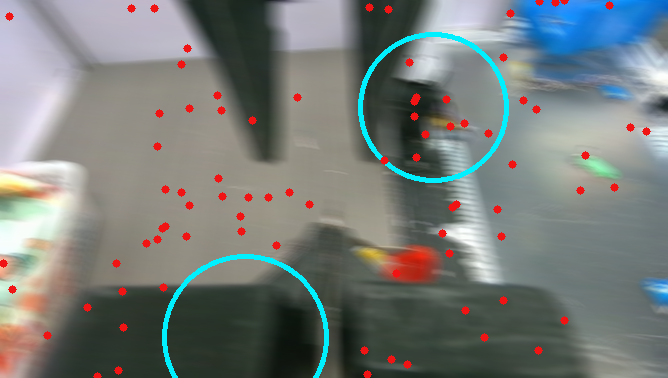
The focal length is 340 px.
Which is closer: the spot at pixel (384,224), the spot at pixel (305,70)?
Closer: the spot at pixel (384,224)
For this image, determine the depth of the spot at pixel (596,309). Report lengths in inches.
18.0 in from the camera.
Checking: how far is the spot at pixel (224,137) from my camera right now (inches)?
Looks like 26.4 in.
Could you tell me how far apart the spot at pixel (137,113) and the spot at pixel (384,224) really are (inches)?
The distance is about 22.7 in.
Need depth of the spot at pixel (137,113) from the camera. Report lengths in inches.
Roughly 28.6 in.
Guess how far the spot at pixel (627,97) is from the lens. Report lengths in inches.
About 25.7 in from the camera.
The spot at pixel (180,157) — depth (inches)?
Maybe 25.7 in.
